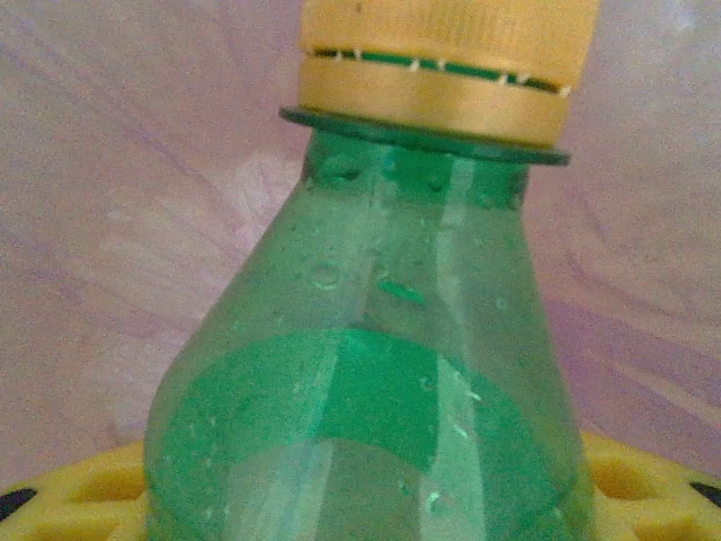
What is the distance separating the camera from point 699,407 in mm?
259

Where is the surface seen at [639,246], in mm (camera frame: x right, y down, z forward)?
(168, -15, 258)

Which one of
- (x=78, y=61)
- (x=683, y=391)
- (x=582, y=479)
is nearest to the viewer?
(x=582, y=479)

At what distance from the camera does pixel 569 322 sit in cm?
25.3

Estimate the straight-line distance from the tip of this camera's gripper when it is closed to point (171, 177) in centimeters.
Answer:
18.8

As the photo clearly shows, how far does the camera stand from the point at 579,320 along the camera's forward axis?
25.4cm

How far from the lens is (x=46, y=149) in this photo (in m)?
0.227

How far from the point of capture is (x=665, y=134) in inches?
10.25

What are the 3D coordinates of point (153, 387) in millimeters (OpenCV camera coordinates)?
(-106, 61, 232)

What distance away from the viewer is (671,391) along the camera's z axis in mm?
258

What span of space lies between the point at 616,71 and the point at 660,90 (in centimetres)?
2.9

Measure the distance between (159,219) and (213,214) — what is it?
28 millimetres

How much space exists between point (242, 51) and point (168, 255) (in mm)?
113

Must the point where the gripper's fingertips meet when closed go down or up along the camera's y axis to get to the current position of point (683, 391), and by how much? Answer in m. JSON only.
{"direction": "down", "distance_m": 0.036}

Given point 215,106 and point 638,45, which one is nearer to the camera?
point 215,106

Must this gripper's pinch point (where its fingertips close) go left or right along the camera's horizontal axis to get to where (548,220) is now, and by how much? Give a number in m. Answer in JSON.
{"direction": "right", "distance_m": 0.111}

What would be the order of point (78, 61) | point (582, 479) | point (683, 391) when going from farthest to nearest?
point (683, 391)
point (78, 61)
point (582, 479)

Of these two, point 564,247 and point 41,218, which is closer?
point 41,218

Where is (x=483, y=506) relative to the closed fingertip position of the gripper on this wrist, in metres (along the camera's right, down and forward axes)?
(0.016, -0.005, -0.035)

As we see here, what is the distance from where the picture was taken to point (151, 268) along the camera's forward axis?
231mm

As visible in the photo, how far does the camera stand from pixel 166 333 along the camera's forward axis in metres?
0.231

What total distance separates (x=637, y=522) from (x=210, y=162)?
226 millimetres

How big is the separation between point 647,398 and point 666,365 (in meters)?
0.022

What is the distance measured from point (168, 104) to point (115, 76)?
3.1 cm

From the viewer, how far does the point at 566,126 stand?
256 millimetres

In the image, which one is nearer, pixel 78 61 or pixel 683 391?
pixel 78 61

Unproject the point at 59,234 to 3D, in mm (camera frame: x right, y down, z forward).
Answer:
(-154, -19, 229)
